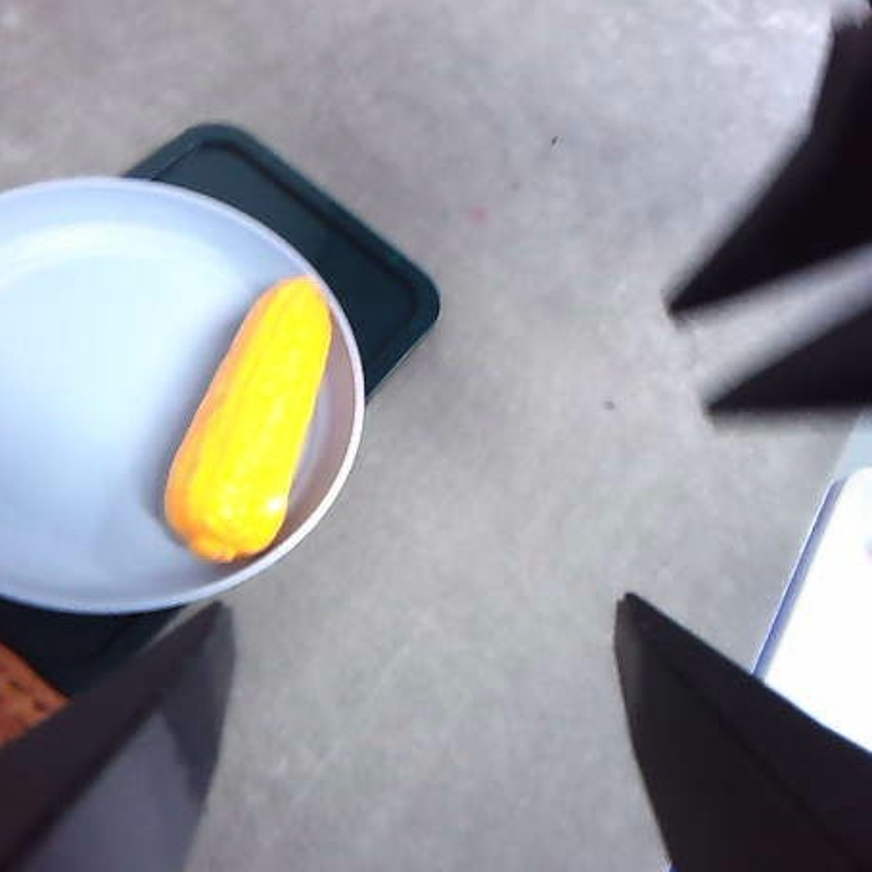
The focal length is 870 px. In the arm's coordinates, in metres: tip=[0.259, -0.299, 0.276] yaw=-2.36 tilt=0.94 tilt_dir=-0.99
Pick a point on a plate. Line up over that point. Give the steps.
Plate: pixel (31, 359)
Going straight down, the gripper lands at: (263, 836)
Gap right in the image ≈ -0.119 m
Gap up in the image ≈ 0.185 m
Image right, in the arm's axes = (cos(yaw), sin(yaw)) = (cos(-2.36), sin(-2.36)) = (-0.710, -0.704)
Image up, in the arm's axes = (-sin(yaw), cos(yaw)) = (0.704, -0.710)
Move = gap right × image right + gap up × image up = -0.119 × (-0.710, -0.704) + 0.185 × (0.704, -0.710) = (0.215, -0.048) m
New position = tip + move = (0.259, -0.299) + (0.215, -0.048) = (0.474, -0.347) m
Distance to move = √(0.215² + (-0.048)²) = 0.220 m
Lined up before the move (within 0.02 m)? 0.220 ≥ 0.02, so no
